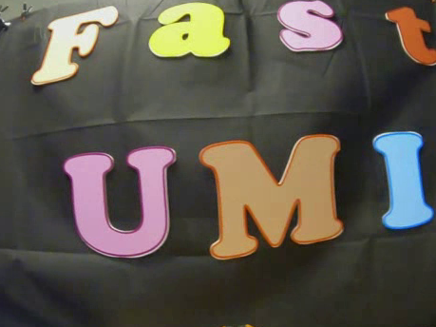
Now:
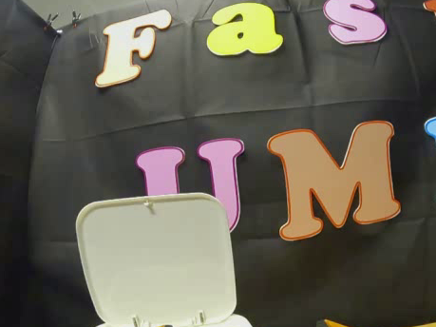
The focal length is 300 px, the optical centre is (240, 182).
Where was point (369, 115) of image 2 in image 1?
[313, 128]
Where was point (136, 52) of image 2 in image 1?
[76, 49]
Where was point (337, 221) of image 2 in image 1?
[273, 241]
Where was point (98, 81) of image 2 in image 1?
[34, 78]
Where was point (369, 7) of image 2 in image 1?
[327, 13]
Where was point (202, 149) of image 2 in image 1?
[132, 157]
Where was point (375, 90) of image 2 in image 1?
[323, 102]
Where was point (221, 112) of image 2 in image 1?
[156, 118]
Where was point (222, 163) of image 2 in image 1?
[152, 173]
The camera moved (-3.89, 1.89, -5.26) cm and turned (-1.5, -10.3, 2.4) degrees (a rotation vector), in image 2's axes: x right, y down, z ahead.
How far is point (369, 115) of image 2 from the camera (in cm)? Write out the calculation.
Same point in image 1: (313, 128)
Lens distortion: too large to triangulate
Estimated depth ~ 71.2 cm
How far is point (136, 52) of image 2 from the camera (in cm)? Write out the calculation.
Same point in image 1: (76, 49)
Lens distortion: too large to triangulate
Estimated depth ~ 84.3 cm
